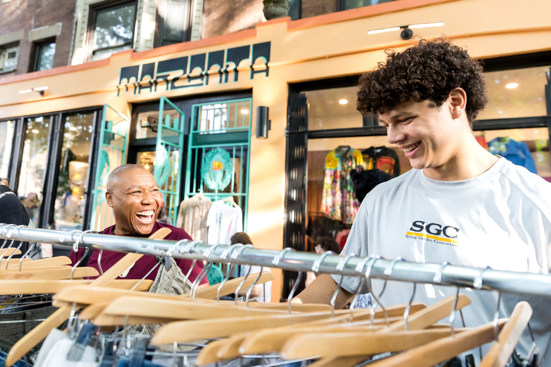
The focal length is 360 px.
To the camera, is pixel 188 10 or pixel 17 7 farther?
pixel 17 7

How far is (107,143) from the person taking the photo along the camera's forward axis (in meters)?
5.24

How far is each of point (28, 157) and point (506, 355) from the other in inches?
316

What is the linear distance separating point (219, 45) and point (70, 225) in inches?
153

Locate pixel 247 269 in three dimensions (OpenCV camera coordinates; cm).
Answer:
(-28, 85, 351)

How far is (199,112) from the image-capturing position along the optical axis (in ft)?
17.3

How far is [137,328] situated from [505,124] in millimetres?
3895

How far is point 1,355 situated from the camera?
935 mm

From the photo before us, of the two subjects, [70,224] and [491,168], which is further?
[70,224]

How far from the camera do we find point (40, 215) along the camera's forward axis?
6.23m

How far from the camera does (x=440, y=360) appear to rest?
0.57 meters

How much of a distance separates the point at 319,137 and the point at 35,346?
12.3ft

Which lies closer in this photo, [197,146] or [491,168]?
[491,168]

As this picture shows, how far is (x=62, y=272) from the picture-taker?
42.2 inches

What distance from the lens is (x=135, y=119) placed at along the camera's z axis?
575 centimetres

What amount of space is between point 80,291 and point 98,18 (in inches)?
328

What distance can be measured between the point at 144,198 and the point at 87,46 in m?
6.82

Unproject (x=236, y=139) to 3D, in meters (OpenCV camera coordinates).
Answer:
(-0.54, -0.61, 4.91)

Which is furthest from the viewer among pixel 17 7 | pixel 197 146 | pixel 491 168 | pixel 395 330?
pixel 17 7

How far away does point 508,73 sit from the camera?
375 cm

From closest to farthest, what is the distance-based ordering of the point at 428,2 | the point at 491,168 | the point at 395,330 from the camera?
the point at 395,330 < the point at 491,168 < the point at 428,2

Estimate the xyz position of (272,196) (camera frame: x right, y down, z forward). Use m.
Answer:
(-0.04, 0.16, 4.42)

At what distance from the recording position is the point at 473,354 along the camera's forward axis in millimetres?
833
